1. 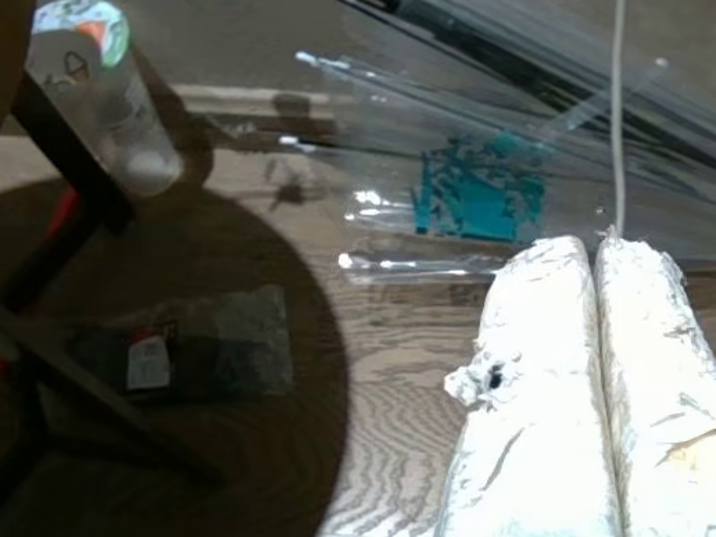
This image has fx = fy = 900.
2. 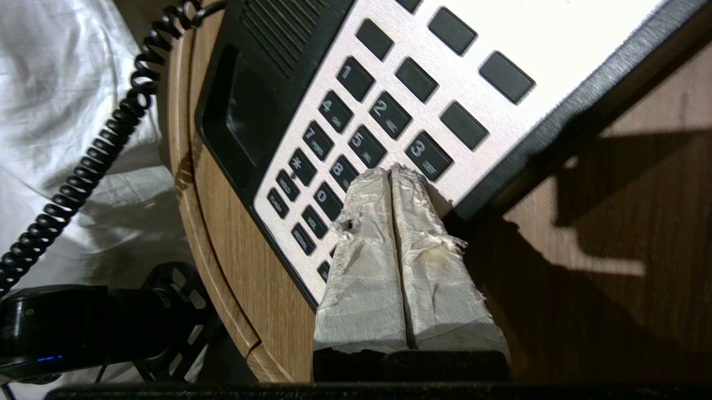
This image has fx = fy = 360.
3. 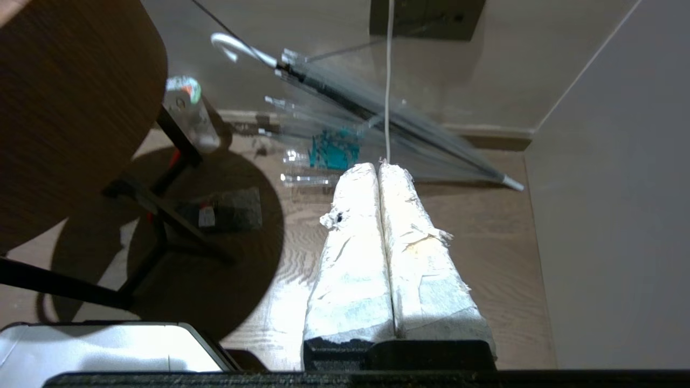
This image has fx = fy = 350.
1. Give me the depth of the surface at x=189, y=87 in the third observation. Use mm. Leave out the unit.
764
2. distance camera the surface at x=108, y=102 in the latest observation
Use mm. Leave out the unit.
324
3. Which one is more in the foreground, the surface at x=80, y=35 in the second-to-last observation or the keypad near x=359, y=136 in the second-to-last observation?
keypad near x=359, y=136 in the second-to-last observation
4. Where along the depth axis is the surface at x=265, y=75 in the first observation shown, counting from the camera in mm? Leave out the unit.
878
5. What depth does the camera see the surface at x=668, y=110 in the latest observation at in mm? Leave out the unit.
465
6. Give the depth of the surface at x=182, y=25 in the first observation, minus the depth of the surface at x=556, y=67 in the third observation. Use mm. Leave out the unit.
165
